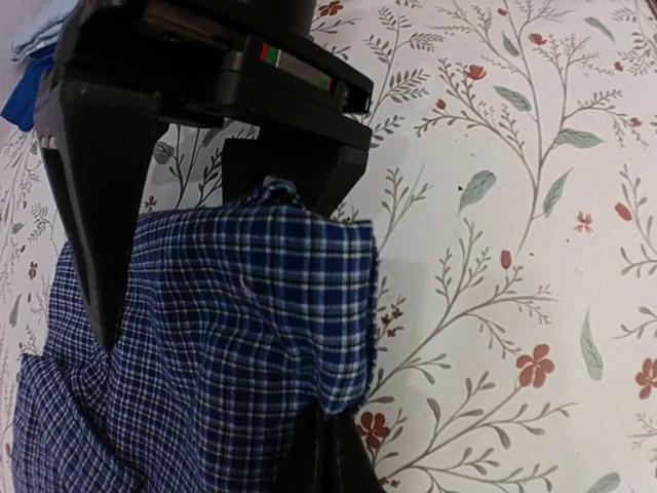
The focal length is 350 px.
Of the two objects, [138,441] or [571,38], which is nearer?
[138,441]

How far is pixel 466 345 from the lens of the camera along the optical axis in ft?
0.437

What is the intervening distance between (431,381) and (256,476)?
78 mm

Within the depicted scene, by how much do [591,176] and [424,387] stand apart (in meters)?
0.129

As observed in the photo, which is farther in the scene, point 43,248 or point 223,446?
point 43,248

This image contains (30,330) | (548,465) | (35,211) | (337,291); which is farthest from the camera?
(35,211)

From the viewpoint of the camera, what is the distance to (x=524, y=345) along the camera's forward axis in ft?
0.414

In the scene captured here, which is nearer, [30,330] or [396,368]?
[396,368]

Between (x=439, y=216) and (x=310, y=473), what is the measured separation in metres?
0.121

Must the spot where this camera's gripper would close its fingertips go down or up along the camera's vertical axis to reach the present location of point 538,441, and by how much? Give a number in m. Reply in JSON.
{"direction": "down", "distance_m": 0.032}

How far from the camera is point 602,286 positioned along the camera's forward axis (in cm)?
12.2

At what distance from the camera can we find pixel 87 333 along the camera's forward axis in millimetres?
174

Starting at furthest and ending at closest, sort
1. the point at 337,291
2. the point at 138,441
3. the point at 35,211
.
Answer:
the point at 35,211, the point at 138,441, the point at 337,291

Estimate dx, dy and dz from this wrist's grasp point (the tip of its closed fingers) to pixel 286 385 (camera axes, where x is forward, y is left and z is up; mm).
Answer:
(8, 12, 8)

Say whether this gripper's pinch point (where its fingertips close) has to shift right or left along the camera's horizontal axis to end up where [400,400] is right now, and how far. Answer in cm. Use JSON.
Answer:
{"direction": "right", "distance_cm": 3.1}

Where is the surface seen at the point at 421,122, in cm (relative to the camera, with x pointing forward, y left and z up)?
(16.8, -4.9, 6.1)

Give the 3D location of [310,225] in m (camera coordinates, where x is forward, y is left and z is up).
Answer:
(0.087, 0.004, 0.004)

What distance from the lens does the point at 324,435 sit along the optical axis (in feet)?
0.250

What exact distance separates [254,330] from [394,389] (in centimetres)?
6.9

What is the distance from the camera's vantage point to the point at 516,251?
0.453 ft

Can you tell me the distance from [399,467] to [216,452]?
0.078 meters

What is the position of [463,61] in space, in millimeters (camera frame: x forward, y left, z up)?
(172, -79, 104)

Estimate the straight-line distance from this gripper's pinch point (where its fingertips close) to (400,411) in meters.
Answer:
0.053

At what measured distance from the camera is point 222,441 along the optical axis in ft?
0.315

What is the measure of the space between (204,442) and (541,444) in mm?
132

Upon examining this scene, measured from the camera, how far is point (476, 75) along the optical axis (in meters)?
0.167

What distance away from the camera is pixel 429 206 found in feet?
0.506
